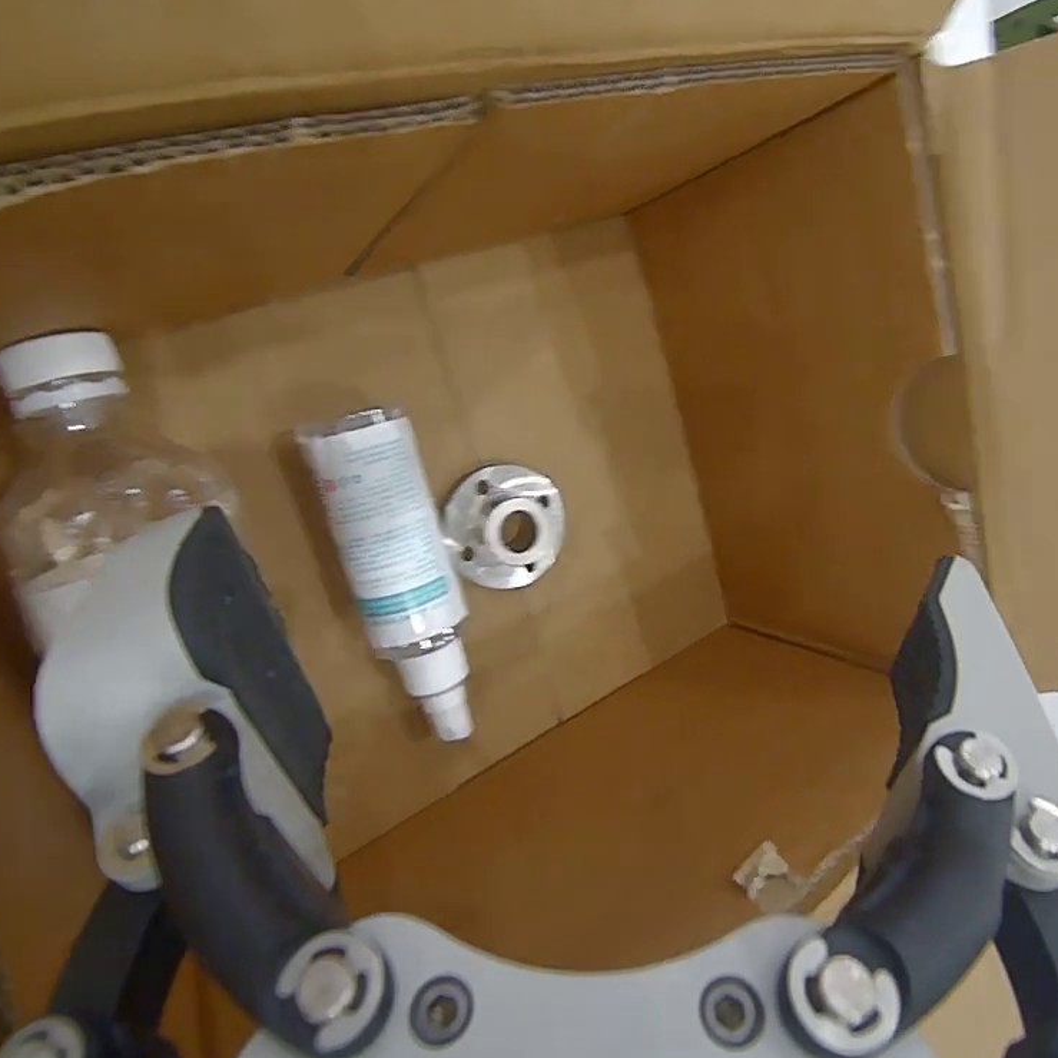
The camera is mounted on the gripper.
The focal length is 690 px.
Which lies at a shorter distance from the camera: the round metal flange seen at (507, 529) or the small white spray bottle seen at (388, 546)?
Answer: The small white spray bottle.
